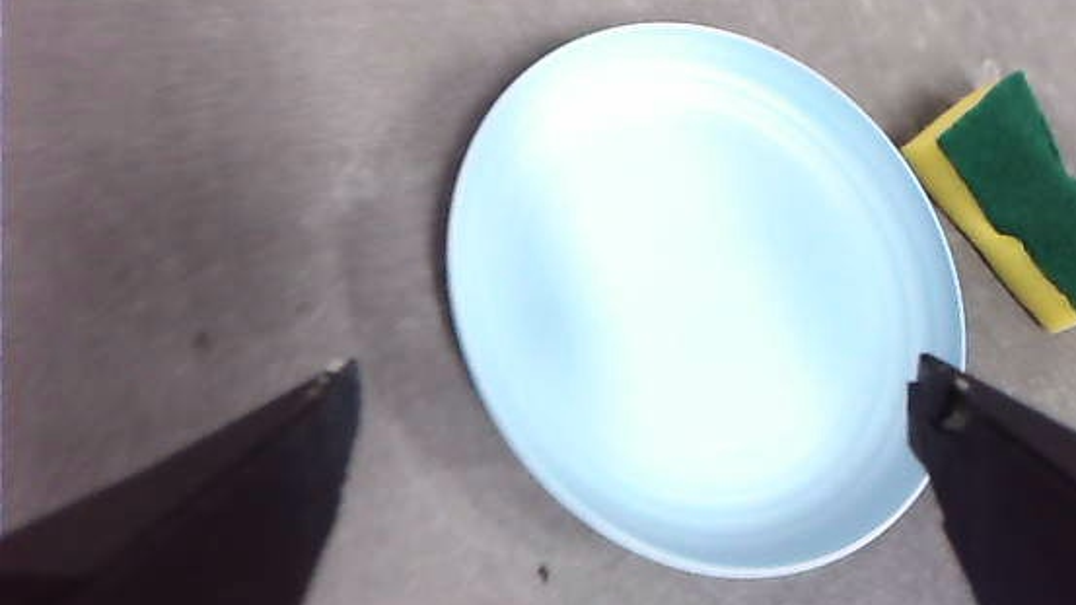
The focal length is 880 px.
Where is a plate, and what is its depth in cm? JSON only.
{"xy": [701, 288], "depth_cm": 32.7}
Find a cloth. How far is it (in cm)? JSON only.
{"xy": [1041, 211], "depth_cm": 37.9}
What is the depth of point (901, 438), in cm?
33.2
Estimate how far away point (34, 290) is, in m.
0.25
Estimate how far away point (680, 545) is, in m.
0.28
